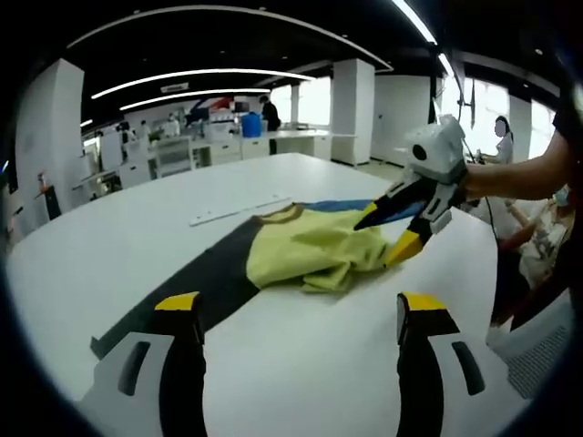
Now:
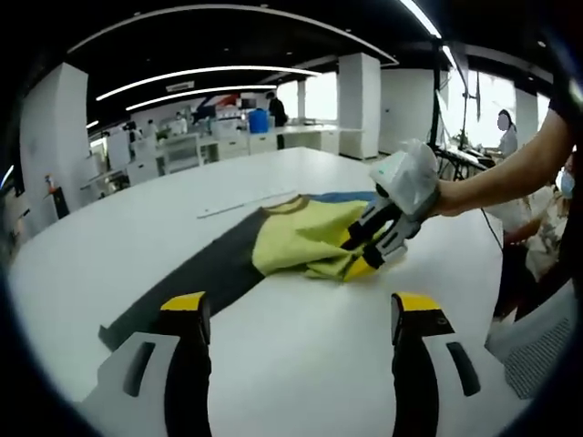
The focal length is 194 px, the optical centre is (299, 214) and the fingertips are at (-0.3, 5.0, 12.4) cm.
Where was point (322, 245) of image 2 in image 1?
[318, 255]
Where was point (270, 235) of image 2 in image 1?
[264, 245]
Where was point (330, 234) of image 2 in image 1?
[326, 244]
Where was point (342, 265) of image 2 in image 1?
[339, 276]
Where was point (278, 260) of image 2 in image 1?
[273, 272]
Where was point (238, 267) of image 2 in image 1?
[232, 279]
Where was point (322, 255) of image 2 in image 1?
[319, 266]
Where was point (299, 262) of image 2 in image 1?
[295, 275]
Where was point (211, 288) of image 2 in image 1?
[205, 299]
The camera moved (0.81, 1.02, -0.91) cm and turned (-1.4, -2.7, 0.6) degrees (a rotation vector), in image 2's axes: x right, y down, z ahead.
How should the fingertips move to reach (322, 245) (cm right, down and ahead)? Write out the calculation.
Match in image 1: (318, 255)
Lens distortion: small
Corrected for the turn = (318, 255) rotated by (1.4, 2.7, -0.6) degrees = (328, 250)
Parallax in x = 328 − 322 = 6 px, too small to triangulate
Depth ≈ 28.7 cm
Right of the camera = (x − centre x) × depth / focal length = (322 − 299) × 28.7 / 194 = 3.4 cm
Down from the camera = (y − centre y) × depth / focal length = (245 − 214) × 28.7 / 194 = 4.6 cm
From the fingertips = (right, down, depth) − fingertips = (3.4, 4.6, 28.7) − (-0.3, 5.0, 12.4) = (3.7, -0.4, 16.3) cm
Would closing now pinch that exact spot? no
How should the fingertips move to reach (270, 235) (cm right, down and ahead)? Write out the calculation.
Match in image 1: (264, 245)
Lens distortion: small
Corrected for the turn = (264, 245) rotated by (1.4, 2.7, -0.6) degrees = (274, 240)
Parallax in y = 240 − 235 = 5 px, too small to triangulate
Depth ≈ 36.4 cm
Right of the camera ≈ -5.6 cm
Down from the camera ≈ 4.0 cm
From the fingertips = (right, down, depth) − fingertips = (-5.6, 4.0, 36.4) − (-0.3, 5.0, 12.4) = (-5.3, -1.0, 24.0) cm
Would closing now pinch that exact spot? no
